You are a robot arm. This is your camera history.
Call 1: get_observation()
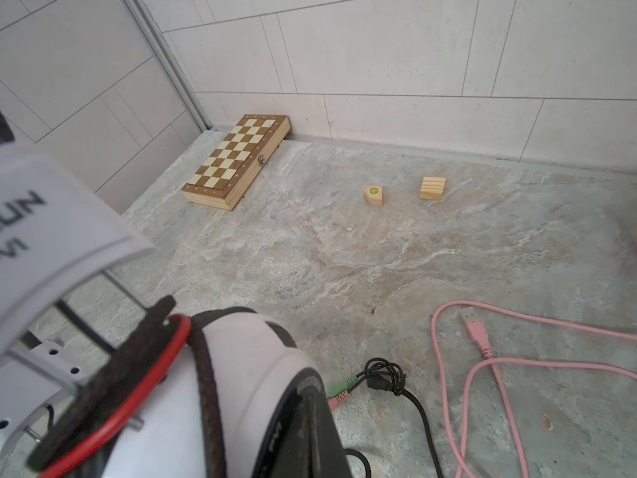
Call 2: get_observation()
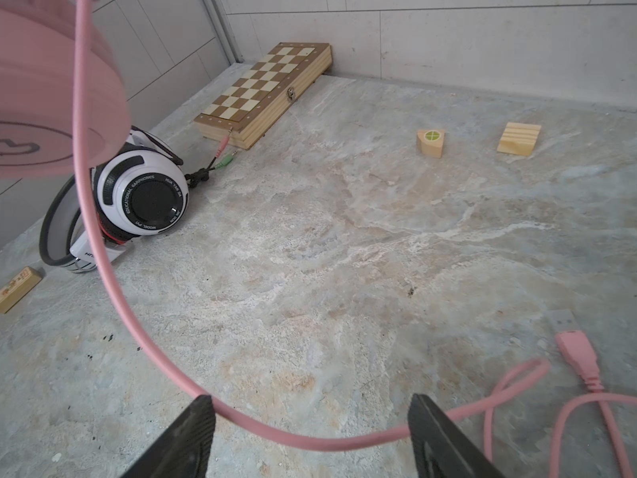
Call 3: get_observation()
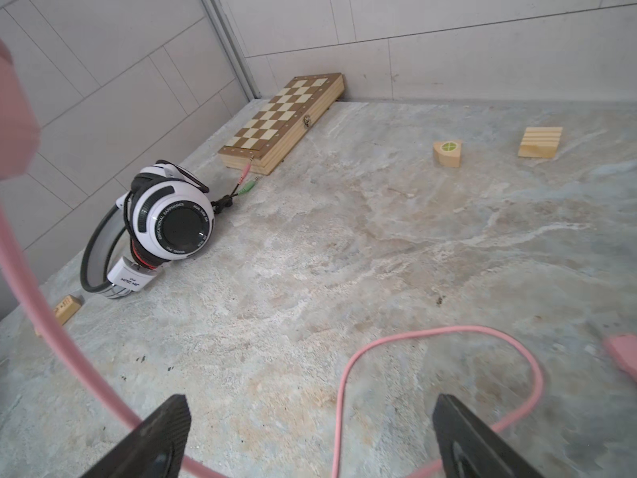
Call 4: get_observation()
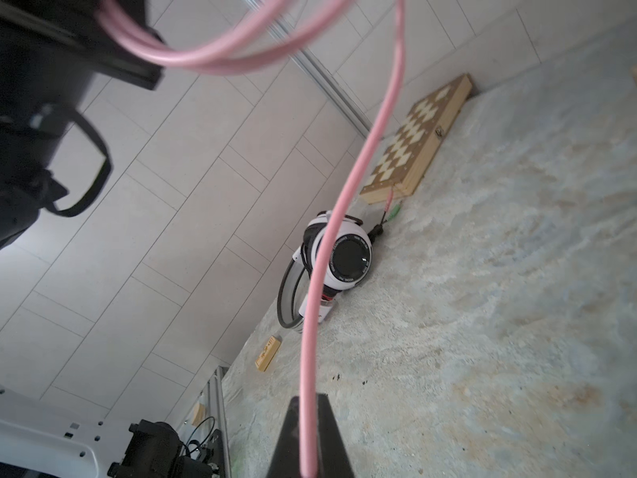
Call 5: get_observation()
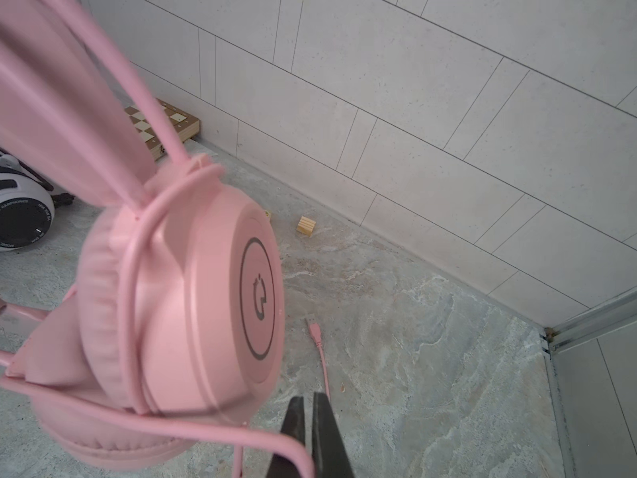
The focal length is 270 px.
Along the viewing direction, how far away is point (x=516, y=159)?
44.0 centimeters.

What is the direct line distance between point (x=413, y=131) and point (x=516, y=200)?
20.5 centimeters.

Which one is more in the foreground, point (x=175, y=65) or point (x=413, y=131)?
Point (x=413, y=131).

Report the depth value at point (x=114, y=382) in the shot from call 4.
59.3 centimeters.

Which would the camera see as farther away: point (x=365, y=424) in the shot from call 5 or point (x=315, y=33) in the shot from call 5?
Point (x=315, y=33) in the shot from call 5.

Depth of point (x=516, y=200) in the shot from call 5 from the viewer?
47.1 centimeters.

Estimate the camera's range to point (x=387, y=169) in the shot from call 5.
53.0 centimeters.

